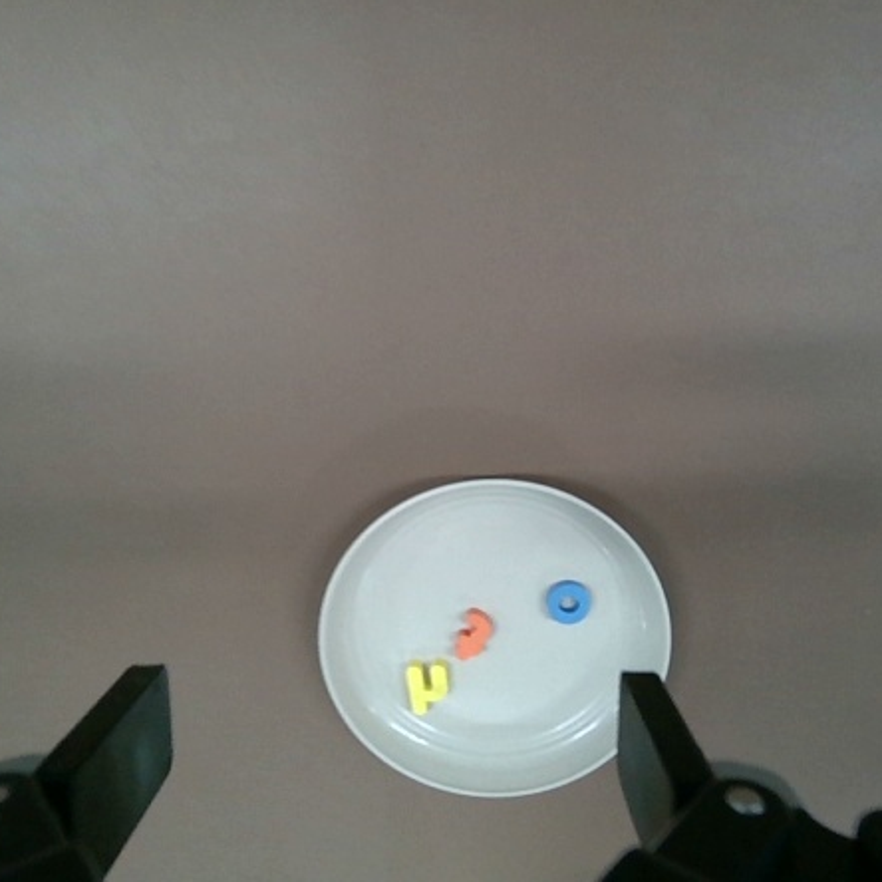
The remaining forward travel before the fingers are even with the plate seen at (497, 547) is 27 centimeters.
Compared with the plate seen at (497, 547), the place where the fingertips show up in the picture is lower.
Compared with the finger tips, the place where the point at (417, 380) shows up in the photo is higher.
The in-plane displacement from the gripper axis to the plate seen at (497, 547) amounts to 4 centimeters right and 5 centimeters down.
